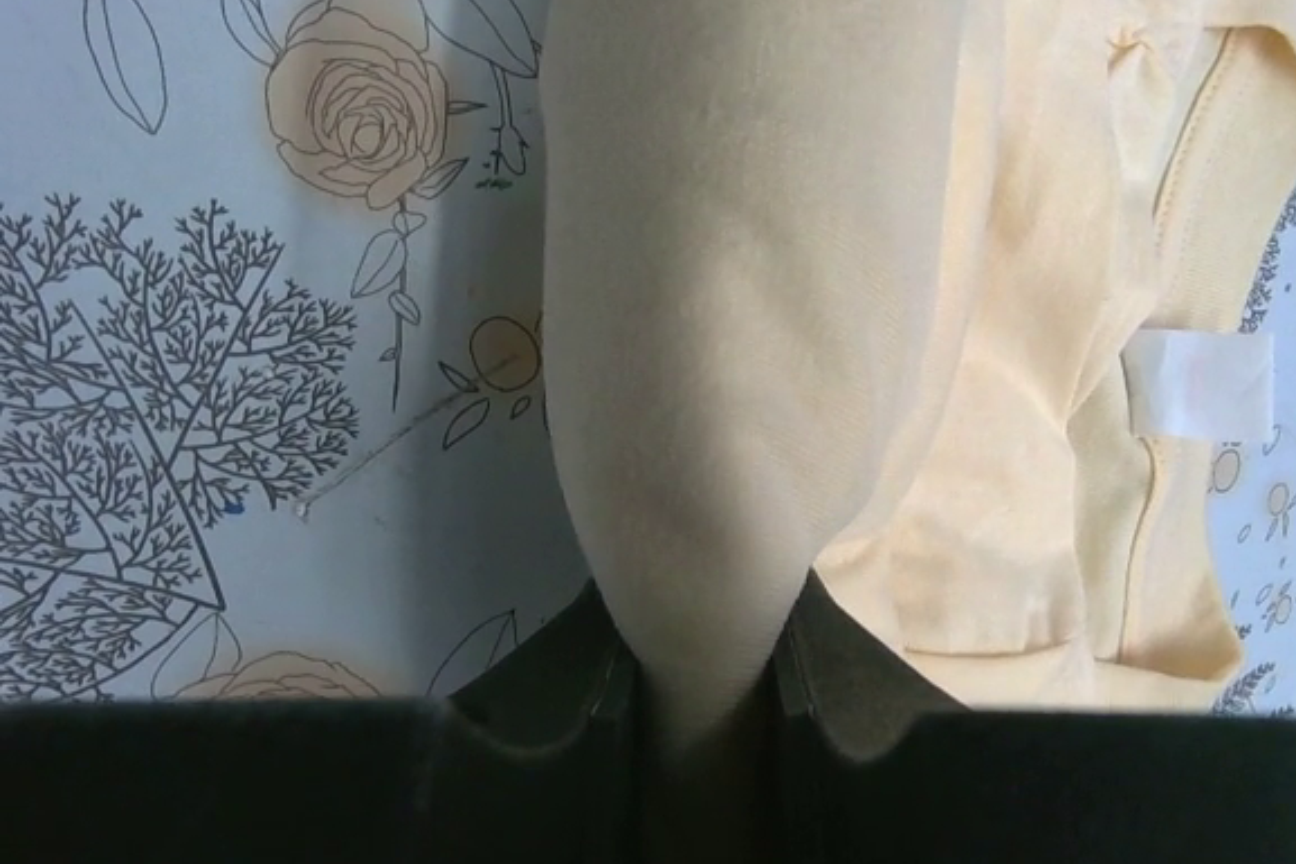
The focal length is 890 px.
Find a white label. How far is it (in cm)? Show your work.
Location: (1200, 387)
Opposite edges: (1198, 333), (1198, 438)
Apparent size = 438 - 333 = 105 px
Actual size ≈ 2.5 cm
Depth = focal length · actual size / apparent size = 890 · 2.5 / 105 = 21.2 cm
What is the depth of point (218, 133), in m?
0.127
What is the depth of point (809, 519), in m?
0.106
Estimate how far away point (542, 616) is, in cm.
15.8
